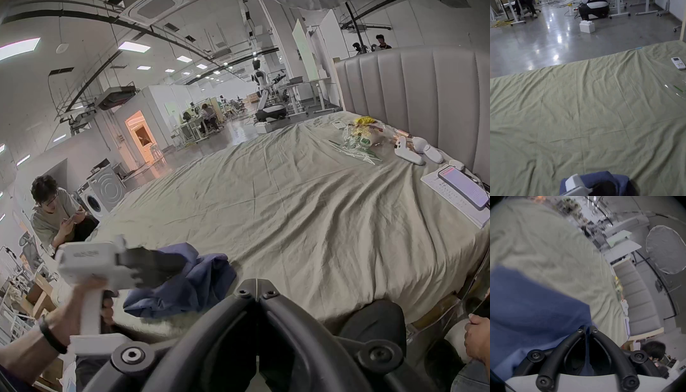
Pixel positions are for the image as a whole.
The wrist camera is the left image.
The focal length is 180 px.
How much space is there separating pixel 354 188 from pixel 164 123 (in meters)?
7.62

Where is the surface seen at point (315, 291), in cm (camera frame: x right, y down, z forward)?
(11.0, 14.9, 24.1)

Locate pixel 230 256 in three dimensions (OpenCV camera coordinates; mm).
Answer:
(-32, 131, 374)

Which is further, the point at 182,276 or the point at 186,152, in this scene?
the point at 186,152

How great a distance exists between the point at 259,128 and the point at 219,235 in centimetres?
320.3

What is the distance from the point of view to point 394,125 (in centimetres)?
55.8

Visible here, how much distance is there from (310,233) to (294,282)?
112mm

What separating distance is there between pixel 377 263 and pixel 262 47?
27.115 feet

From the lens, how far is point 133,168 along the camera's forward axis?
6979mm

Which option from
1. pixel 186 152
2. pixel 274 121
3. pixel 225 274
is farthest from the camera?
pixel 186 152

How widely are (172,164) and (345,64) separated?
14.581 feet

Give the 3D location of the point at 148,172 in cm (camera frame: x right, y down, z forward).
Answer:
(-303.5, -74.1, 513.9)

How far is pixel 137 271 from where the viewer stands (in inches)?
9.48

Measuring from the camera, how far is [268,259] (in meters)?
0.33

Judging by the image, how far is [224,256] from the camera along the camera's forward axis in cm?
33.6

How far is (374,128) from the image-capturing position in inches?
19.37

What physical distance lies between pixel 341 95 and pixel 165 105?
7.53 meters

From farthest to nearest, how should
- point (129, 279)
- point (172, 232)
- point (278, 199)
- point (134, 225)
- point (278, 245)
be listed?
point (134, 225), point (172, 232), point (278, 199), point (278, 245), point (129, 279)

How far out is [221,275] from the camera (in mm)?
319

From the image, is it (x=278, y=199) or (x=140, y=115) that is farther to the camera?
(x=140, y=115)

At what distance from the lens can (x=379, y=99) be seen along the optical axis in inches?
23.09

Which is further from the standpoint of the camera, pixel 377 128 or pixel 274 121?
pixel 274 121

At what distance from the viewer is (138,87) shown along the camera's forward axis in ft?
19.75
